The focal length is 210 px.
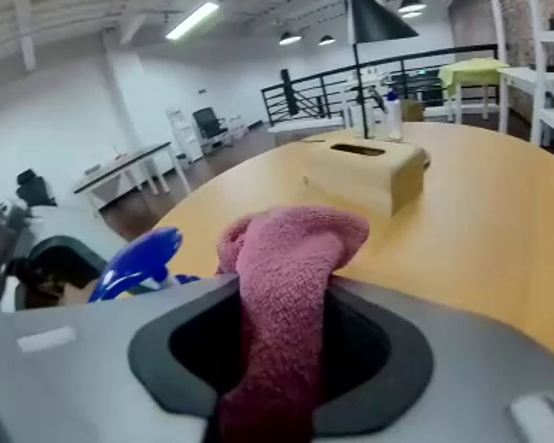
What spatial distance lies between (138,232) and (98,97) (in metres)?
2.666

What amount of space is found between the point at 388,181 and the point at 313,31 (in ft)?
21.289

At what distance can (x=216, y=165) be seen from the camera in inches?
133.99

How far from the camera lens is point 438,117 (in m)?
2.403

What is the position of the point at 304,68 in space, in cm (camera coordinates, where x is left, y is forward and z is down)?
(-76.1, 491.8, -419.0)

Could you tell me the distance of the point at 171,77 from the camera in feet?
11.377

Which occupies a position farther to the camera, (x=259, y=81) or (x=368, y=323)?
(x=259, y=81)

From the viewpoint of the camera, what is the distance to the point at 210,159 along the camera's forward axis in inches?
149.13

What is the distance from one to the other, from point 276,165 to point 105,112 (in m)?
4.034

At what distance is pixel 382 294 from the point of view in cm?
8.1

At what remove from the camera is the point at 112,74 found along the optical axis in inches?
104.73

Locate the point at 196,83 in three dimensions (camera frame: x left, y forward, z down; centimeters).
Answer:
(180.8, 387.0, -292.3)

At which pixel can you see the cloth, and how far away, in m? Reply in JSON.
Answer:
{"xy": [287, 260], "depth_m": 0.090}

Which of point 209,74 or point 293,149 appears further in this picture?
point 209,74

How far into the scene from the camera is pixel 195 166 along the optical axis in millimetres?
3711

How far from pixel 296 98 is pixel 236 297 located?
4478 mm

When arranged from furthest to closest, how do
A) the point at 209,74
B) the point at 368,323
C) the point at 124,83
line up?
the point at 209,74, the point at 124,83, the point at 368,323

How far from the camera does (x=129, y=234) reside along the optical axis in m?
2.259
